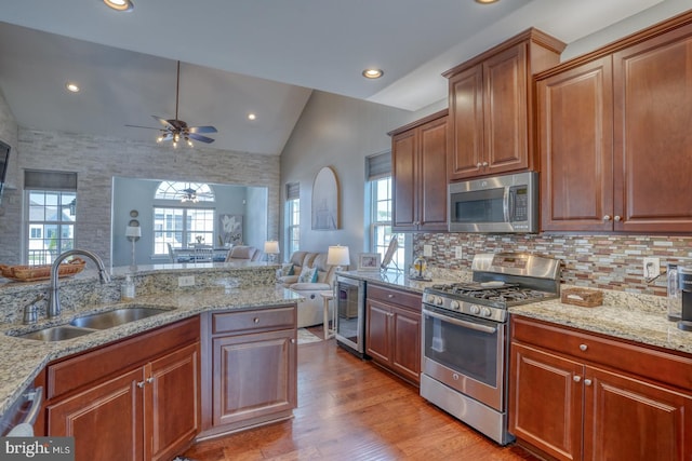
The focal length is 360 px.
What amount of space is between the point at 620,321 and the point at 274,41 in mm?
2725

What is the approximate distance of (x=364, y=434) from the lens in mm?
2373

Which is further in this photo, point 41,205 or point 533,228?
point 41,205

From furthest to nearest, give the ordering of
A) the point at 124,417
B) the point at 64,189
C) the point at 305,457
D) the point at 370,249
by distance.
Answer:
the point at 64,189 > the point at 370,249 > the point at 305,457 > the point at 124,417

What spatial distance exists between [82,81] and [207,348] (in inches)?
249

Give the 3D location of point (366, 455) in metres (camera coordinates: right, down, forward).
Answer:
(0.12, 1.37, 2.16)

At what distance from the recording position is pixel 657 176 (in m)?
1.83

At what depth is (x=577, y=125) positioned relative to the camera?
2160mm

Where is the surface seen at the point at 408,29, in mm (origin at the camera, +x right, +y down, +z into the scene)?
(407, -1317, 2326)

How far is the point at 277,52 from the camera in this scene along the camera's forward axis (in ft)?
8.71

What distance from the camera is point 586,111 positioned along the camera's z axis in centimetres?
212

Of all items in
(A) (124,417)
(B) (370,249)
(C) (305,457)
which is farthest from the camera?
(B) (370,249)

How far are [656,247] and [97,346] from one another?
297 cm

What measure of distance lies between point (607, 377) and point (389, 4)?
2295 millimetres

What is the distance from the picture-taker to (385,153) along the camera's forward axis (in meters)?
4.77

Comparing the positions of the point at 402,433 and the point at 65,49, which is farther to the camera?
the point at 65,49

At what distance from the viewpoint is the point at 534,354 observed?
6.72 ft

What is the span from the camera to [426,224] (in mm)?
3307

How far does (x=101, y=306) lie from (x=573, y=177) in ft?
9.85

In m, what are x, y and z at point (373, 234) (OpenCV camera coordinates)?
(0.40, 0.06, 5.11)

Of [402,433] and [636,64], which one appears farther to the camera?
[402,433]

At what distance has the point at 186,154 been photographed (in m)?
7.88

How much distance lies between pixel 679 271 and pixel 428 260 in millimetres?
2151
